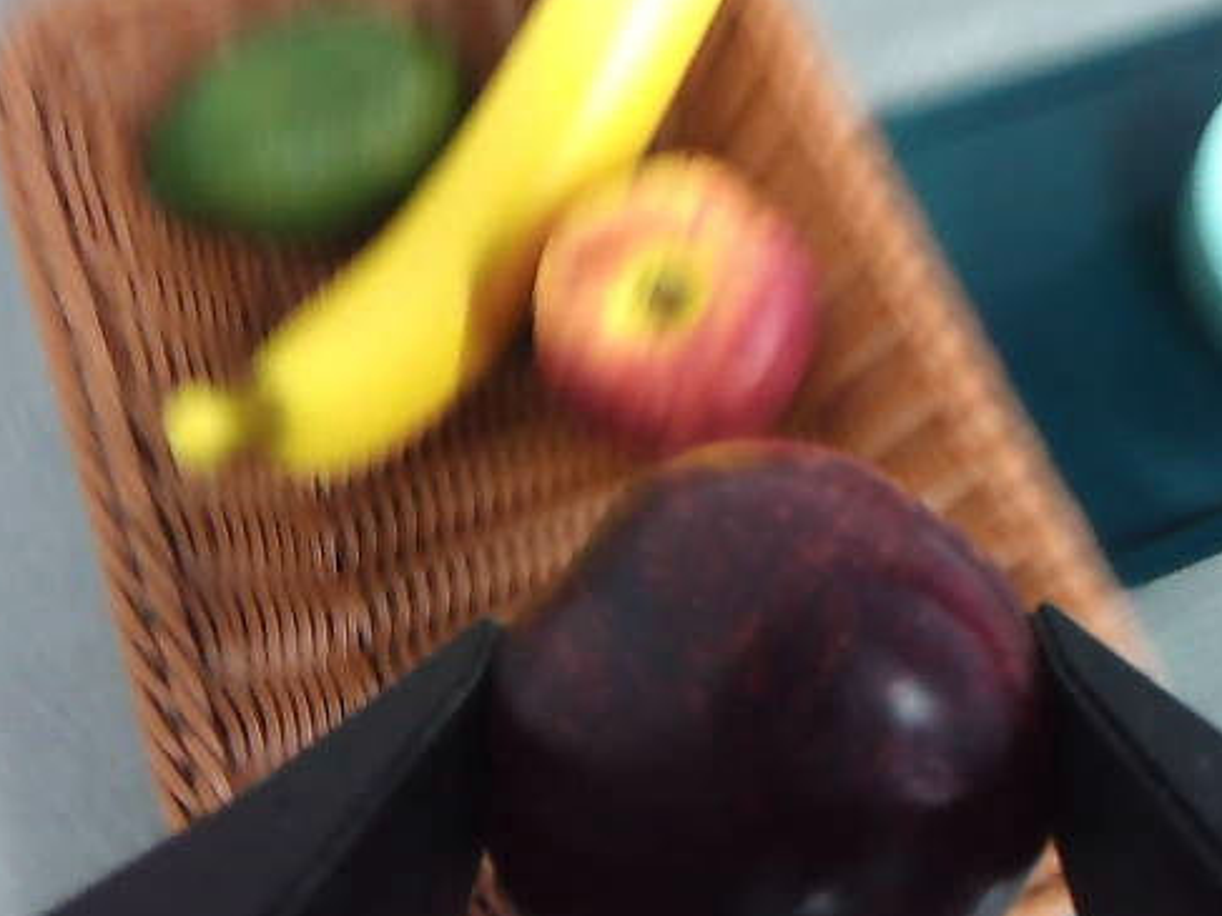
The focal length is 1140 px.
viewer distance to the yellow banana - 0.288m
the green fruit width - 0.063m
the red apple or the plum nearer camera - the plum
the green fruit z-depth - 0.285m
